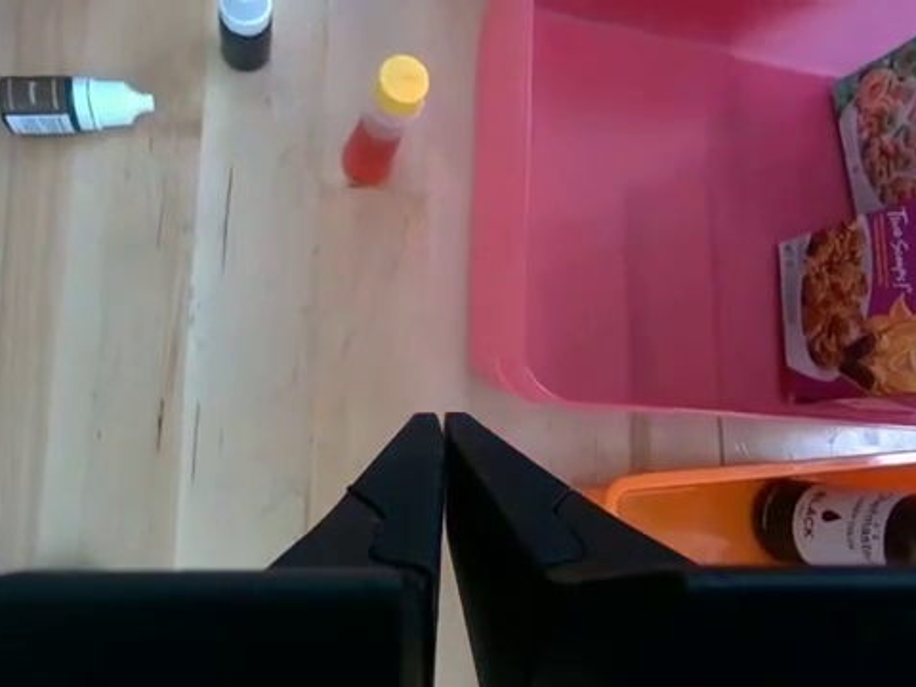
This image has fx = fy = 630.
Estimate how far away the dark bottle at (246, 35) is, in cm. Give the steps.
True span: about 1.8 cm
Opposite edges: (220, 35), (270, 35)
Span in the image = 270 - 220 = 50 px
Depth = focal length * true span / span in the image = 630 * 1.8 / 50 = 22.7 cm
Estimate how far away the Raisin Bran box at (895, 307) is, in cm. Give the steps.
True span: about 7.5 cm
Opposite edges: (893, 206), (897, 407)
Span in the image = sqrt((897 - 893)^2 + (407 - 206)^2) = 201 px
Depth = focal length * true span / span in the image = 630 * 7.5 / 201 = 23.5 cm
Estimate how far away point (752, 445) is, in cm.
27.2
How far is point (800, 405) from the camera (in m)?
0.27
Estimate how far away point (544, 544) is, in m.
0.06
